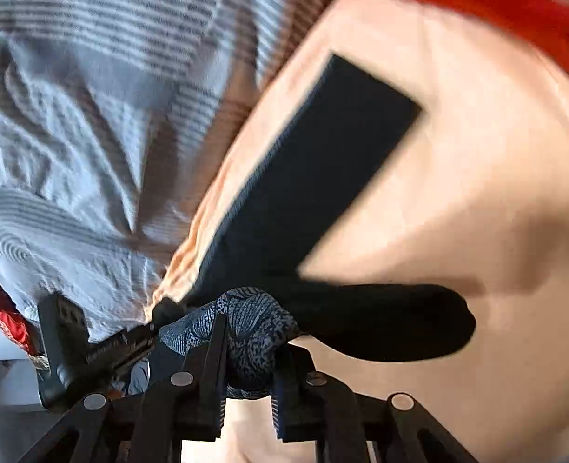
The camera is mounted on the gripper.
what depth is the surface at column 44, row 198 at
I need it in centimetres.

41 cm

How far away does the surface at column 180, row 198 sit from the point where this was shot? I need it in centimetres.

46 cm

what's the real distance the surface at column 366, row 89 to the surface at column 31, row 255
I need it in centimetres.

77 cm

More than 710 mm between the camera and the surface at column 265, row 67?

nope

